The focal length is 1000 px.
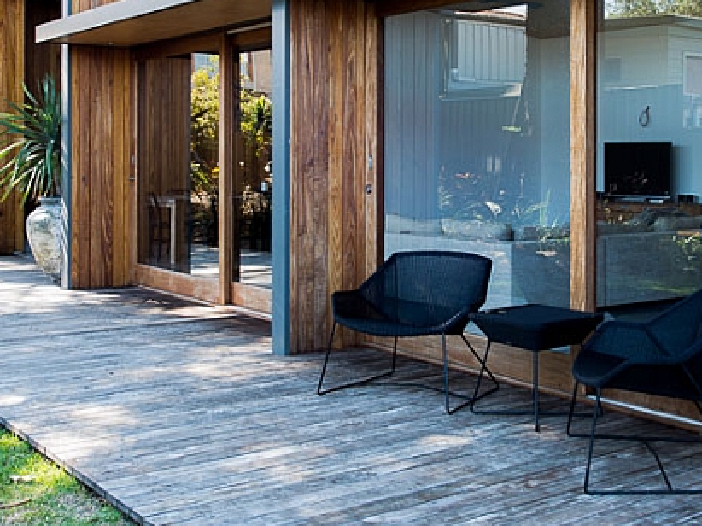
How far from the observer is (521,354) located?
16.8 feet

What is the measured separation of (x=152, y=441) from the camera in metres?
4.30

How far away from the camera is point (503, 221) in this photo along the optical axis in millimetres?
5294

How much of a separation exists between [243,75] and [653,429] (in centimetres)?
419

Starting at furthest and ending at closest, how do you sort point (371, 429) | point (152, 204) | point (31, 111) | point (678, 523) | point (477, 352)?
point (31, 111)
point (152, 204)
point (477, 352)
point (371, 429)
point (678, 523)

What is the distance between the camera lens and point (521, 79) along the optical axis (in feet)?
16.7

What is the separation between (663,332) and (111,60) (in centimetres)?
624

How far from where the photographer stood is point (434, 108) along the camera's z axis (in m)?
5.76

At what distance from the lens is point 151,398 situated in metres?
5.02

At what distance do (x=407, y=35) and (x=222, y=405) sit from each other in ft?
8.04

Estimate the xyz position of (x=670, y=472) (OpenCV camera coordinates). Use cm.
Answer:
(120, 78, 376)

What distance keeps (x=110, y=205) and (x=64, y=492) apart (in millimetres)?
5481

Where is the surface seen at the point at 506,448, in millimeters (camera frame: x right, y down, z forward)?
(637, 750, 4122)

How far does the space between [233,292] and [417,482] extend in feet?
13.8

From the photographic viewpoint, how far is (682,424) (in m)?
4.32

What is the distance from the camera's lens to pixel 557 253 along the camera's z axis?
16.2 feet

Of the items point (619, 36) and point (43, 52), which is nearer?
point (619, 36)

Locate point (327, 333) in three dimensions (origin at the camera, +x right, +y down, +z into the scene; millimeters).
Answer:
(-136, 419, 6122)

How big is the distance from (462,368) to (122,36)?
4.24m

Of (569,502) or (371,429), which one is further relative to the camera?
(371,429)

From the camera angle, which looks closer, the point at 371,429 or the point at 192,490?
the point at 192,490

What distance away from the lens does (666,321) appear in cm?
390

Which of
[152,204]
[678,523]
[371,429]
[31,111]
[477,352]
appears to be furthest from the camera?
[31,111]
